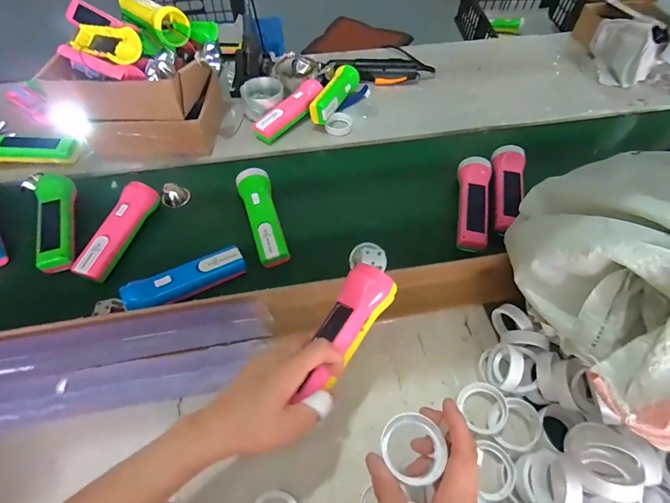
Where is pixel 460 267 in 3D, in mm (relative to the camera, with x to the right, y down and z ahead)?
(171, 22, 501)

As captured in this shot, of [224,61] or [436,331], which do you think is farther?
[224,61]

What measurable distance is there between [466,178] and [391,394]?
0.361 metres

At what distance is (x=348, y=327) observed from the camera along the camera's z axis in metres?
0.352

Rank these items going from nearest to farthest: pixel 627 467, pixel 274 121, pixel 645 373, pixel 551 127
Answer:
pixel 645 373 → pixel 627 467 → pixel 274 121 → pixel 551 127

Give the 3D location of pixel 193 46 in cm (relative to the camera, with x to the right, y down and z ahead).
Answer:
(-24.3, -35.1, 62.8)

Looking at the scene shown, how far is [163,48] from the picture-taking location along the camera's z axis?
60.2cm

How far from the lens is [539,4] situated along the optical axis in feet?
4.939

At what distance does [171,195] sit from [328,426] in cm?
43.2

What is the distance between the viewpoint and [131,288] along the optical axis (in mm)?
467

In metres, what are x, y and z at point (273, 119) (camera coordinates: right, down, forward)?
(-0.114, -0.242, 0.677)

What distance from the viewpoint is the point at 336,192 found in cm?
66.6

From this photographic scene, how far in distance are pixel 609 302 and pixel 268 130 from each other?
0.566m

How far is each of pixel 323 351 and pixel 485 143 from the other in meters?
0.579

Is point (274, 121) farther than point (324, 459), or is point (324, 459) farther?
point (274, 121)

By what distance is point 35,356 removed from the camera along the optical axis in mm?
413

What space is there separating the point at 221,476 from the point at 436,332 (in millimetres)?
302

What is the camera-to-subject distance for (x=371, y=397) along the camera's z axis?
0.437 m

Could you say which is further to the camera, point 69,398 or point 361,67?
point 361,67

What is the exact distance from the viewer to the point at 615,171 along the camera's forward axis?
0.385m

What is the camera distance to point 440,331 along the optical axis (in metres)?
0.486

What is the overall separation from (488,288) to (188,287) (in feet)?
1.344

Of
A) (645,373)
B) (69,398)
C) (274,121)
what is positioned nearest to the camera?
(645,373)
